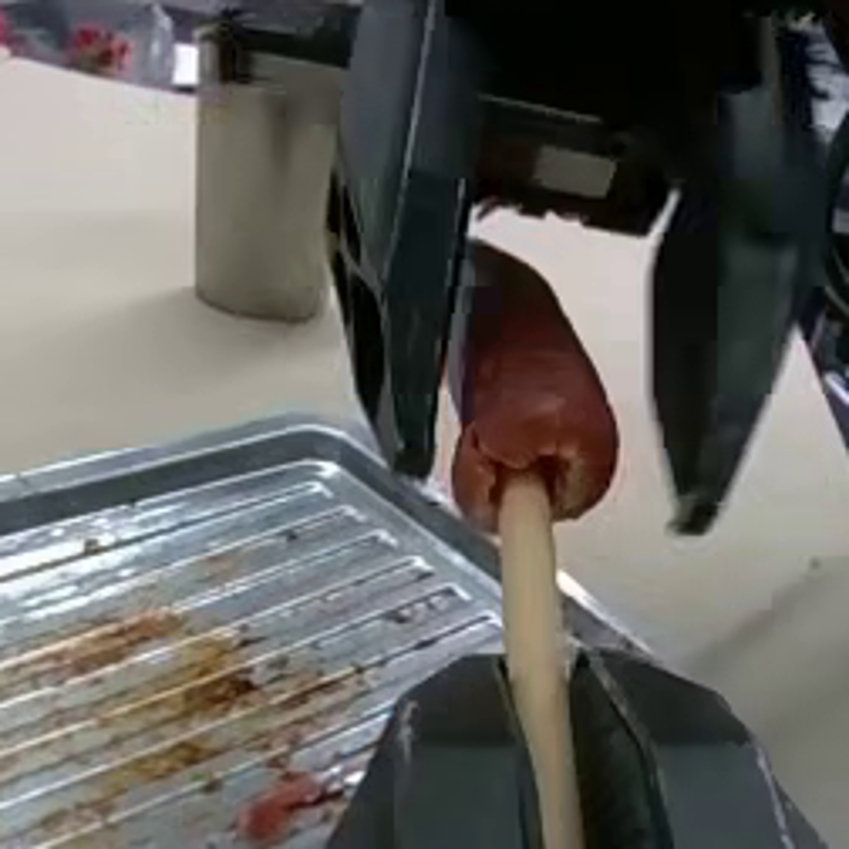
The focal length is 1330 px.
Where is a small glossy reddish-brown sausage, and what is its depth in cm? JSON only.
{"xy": [533, 405], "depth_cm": 12.3}
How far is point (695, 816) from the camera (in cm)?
7.2
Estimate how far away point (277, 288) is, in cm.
46.2
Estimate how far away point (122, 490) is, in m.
0.328
